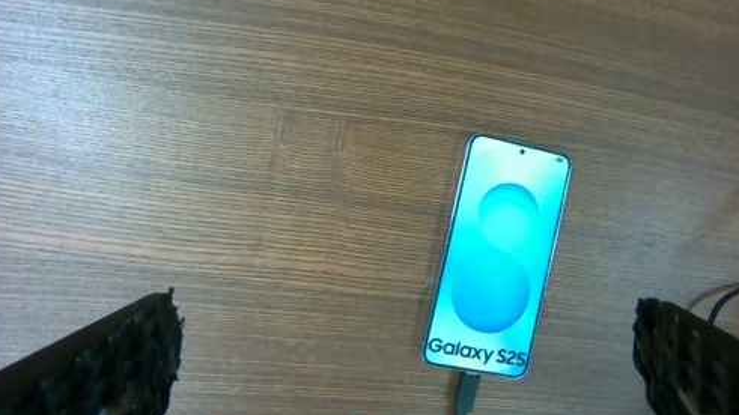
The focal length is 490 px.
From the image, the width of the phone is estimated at 2.7 inches.
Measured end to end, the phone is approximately 5.7 inches.
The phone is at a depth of 12.2 inches.
